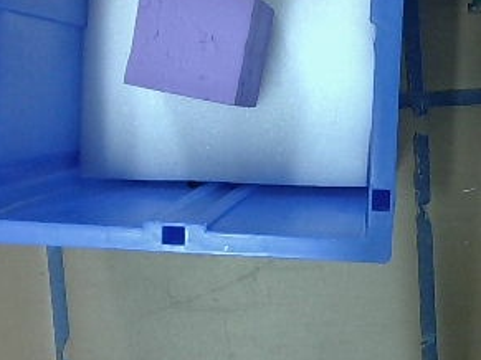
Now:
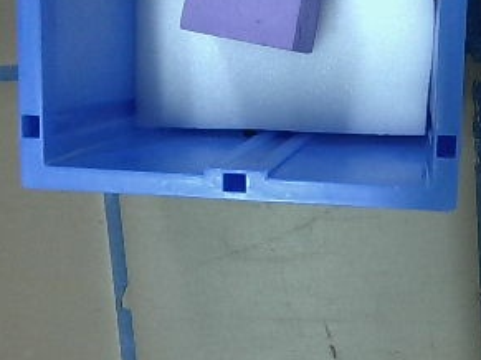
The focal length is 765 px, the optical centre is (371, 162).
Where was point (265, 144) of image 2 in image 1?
[209, 195]
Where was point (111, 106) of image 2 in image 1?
[55, 158]
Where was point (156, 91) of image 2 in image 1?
[100, 143]
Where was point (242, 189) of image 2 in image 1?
[181, 241]
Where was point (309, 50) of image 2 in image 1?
[253, 104]
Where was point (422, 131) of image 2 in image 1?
[363, 182]
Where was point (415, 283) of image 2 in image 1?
[358, 332]
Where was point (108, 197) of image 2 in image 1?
[50, 249]
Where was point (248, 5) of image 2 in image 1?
[192, 62]
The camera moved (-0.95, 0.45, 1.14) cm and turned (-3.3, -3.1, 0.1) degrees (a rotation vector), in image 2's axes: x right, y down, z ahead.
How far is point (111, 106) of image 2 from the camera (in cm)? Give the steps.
Match in image 1: (55, 158)
Lens distortion: small
Corrected for the turn = (55, 158) rotated by (3.3, 3.1, -0.1) degrees = (102, 115)
Parallax in x = 102 - 111 = -9 px, too small to triangulate
Estimated depth ~ 42.2 cm
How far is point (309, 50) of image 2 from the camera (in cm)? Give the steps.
Match in image 1: (253, 104)
Lens distortion: small
Corrected for the turn = (253, 104) rotated by (3.3, 3.1, -0.1) degrees = (294, 60)
Parallax in x = 294 - 309 = -15 px
Pixels from centre = 294 - 371 = -77 px
Depth = (focal length * move right - pixels from centre * move ahead) / parallax = (765 * (-0.95) - (-77) * 1.14) / (-15) = (-726.75 - (-87.78)) / (-15) = -638.97 / (-15) = 42.6 cm
